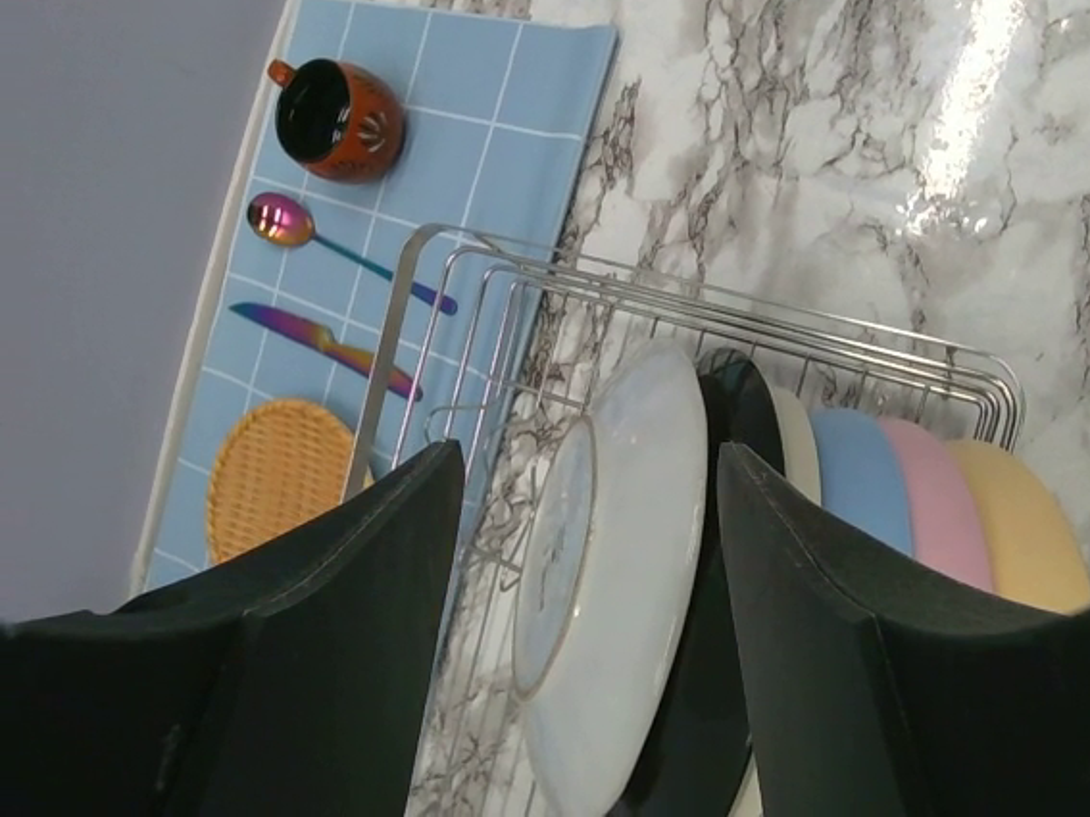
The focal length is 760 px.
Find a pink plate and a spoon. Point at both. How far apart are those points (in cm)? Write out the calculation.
Pink plate: at (950, 543), depth ≈ 23.5 cm
Spoon: at (279, 220), depth ≈ 57.6 cm
Gap across the image ≈ 40.2 cm
Depth gap = 57.6 - 23.5 = 34.1 cm
Total distance = sqrt(gap across the image^2 + depth gap^2) = sqrt(40.2^2 + 34.1^2) = 52.7 cm
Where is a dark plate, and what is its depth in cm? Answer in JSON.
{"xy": [689, 769], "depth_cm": 24.6}
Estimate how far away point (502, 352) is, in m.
0.497
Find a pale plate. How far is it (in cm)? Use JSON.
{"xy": [608, 571], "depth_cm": 27.6}
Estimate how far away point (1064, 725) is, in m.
0.040
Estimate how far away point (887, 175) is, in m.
0.403
